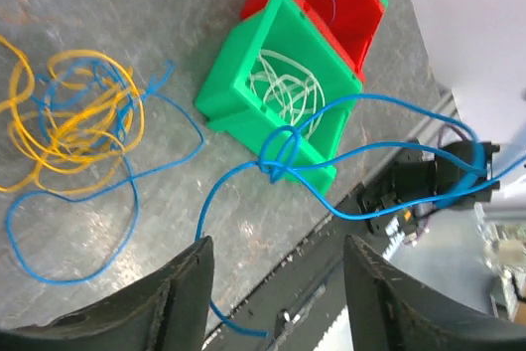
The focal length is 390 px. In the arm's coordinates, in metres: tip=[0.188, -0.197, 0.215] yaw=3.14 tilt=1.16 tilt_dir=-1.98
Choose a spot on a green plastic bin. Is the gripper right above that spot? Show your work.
Green plastic bin: pixel (280, 28)
Spot straight below the gripper: (100, 246)
Offset right in the image ≈ 0.138 m
Offset up in the image ≈ 0.208 m
Image right, in the arm's axes = (cos(yaw), sin(yaw)) = (cos(3.14), sin(3.14)) = (-1.000, 0.002)
Image up, in the arm's axes = (-sin(yaw), cos(yaw)) = (-0.002, -1.000)
Move = offset right × image right + offset up × image up = 0.138 × (-1.000, 0.002) + 0.208 × (-0.002, -1.000) = (-0.138, -0.208) m
New position = tip + move = (0.188, -0.197) + (-0.138, -0.208) = (0.050, -0.405) m
Length of the move = √((-0.138)² + (-0.208)²) = 0.250 m
Lined up (within 0.02 m)? 0.250 ≥ 0.02, so no
